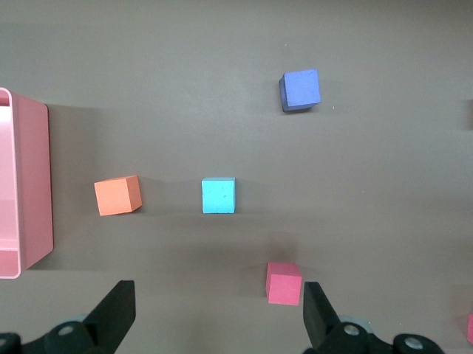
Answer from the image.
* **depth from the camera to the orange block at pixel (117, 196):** 52.2 centimeters
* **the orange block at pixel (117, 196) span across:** 8.2 centimeters
